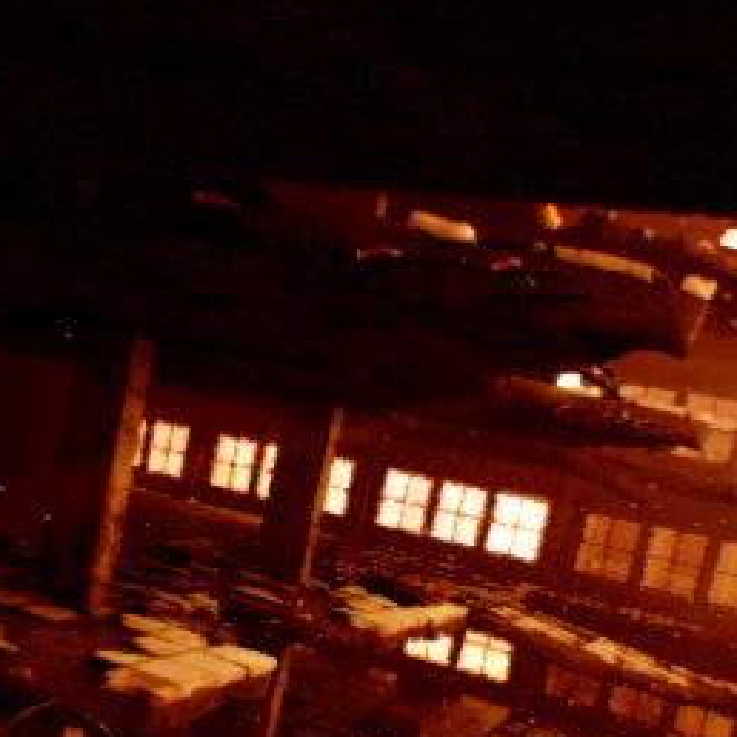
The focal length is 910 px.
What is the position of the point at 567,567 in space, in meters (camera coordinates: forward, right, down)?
(21.41, 4.60, 4.72)

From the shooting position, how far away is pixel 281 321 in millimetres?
5799

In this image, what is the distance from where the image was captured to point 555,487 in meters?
21.8

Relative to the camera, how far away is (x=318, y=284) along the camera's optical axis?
440 cm

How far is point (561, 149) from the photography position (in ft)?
6.90

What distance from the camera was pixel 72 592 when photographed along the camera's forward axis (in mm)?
8390

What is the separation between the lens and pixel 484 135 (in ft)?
6.91

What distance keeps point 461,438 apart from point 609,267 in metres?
12.6

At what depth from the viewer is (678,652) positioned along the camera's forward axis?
66.5 feet

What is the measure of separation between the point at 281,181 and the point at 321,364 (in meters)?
5.55

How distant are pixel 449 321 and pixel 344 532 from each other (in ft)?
61.7

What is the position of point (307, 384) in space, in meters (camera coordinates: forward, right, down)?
(9.84, -0.68, 0.22)

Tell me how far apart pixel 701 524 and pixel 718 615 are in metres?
2.04

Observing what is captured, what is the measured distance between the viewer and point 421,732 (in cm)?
1718

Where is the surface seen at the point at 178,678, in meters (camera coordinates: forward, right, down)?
(6.54, -1.45, 2.35)

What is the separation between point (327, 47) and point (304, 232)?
2218 mm

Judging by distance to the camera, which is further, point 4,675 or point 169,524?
point 169,524

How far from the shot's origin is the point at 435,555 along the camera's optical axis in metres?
22.5

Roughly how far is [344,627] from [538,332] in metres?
6.97
